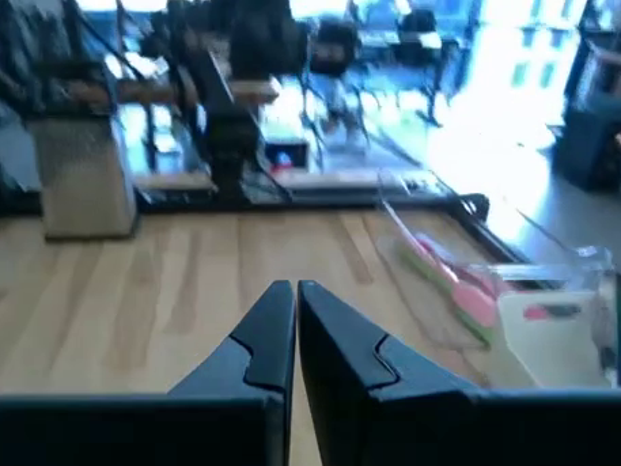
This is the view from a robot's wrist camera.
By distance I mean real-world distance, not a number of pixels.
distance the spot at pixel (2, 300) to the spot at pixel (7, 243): 143 millimeters
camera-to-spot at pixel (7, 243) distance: 572 millimeters
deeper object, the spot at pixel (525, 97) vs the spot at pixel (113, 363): The spot at pixel (525, 97)
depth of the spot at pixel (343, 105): 3764 millimeters
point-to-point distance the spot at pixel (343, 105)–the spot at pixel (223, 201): 3258 millimeters
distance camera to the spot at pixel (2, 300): 466 millimeters
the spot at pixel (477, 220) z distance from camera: 714 millimeters
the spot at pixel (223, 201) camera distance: 699 millimeters
